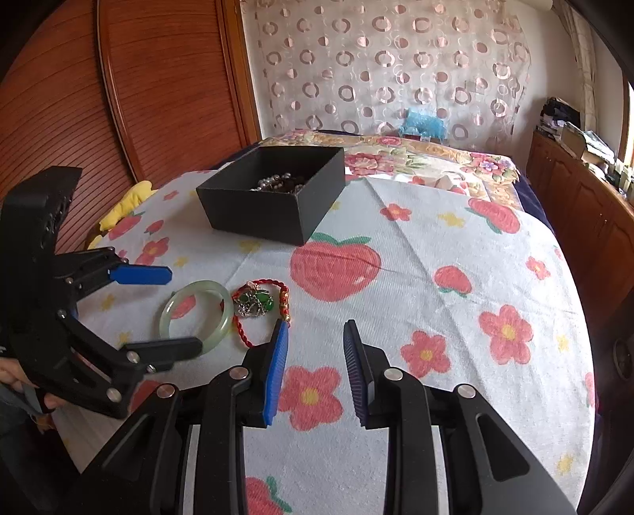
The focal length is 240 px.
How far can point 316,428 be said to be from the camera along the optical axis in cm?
12.0

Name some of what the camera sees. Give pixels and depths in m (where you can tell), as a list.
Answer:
- red bracelet [243, 335]
- bangle [228, 313]
- wooden wardrobe [119, 98]
- yellow plush toy [127, 201]: 0.513 m
- black box [277, 213]: 0.213 m

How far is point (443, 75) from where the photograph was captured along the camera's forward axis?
1.22 meters

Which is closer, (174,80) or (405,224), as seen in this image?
(405,224)

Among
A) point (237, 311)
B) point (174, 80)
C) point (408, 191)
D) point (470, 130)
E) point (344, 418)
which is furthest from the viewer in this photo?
point (470, 130)

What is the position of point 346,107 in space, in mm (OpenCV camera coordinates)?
(255, -1338, 1712)

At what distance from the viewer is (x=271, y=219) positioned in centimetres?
22.2

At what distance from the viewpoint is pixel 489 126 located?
129.7 cm

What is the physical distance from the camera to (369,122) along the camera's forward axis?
174.6cm

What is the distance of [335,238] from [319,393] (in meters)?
0.15

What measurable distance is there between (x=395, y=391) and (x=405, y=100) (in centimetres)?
209.6

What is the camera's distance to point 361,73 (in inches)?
56.90

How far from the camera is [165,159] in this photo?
815mm

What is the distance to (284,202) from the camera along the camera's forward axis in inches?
7.86

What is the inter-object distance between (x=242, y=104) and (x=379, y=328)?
1.44 m

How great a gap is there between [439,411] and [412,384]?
0.01m

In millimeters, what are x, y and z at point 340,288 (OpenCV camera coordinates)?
(20, 16, 192)

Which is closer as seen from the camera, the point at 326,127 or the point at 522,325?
the point at 522,325
